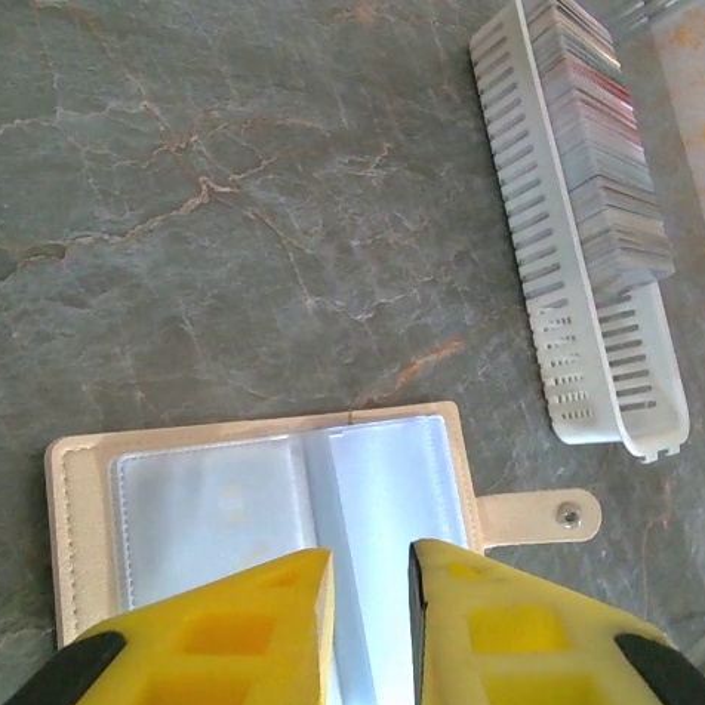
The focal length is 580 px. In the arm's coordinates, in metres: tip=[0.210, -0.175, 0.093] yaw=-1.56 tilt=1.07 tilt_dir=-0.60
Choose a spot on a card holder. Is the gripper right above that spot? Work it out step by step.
Card holder: at (532, 222)
Going straight down, the gripper lands at: (159, 573)
Error right in the picture ≈ 0.183 m
Error up in the picture ≈ 0.175 m
Picture right, in the arm's axes = (cos(yaw), sin(yaw)) = (cos(-1.56), sin(-1.56)) = (0.011, -1.000)
Picture up, in the arm's axes = (-sin(yaw), cos(yaw)) = (1.000, 0.011)
Move = error right × picture right + error up × picture up = 0.183 × (0.011, -1.000) + 0.175 × (1.000, 0.011) = (0.177, -0.181) m
Goal = tip + move = (0.210, -0.175) + (0.177, -0.181) = (0.387, -0.356) m
Distance to move = √(0.177² + (-0.181)²) = 0.253 m
Lined up (within 0.02 m)? 0.253 ≥ 0.02, so no
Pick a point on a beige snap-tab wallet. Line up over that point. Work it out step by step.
Beige snap-tab wallet: at (270, 495)
Going straight down, the gripper lands at: (159, 573)
Error right in the picture ≈ 0.031 m
Error up in the picture ≈ 0.022 m
Picture right, in the arm's axes = (cos(yaw), sin(yaw)) = (cos(-1.56), sin(-1.56)) = (0.011, -1.000)
Picture up, in the arm's axes = (-sin(yaw), cos(yaw)) = (1.000, 0.011)
Move = error right × picture right + error up × picture up = 0.031 × (0.011, -1.000) + 0.022 × (1.000, 0.011) = (0.022, -0.031) m
Goal = tip + move = (0.210, -0.175) + (0.022, -0.031) = (0.232, -0.206) m
Distance to move = √(0.022² + (-0.031)²) = 0.038 m
Lined up before moving (within 0.02 m)? 0.038 ≥ 0.02, so no
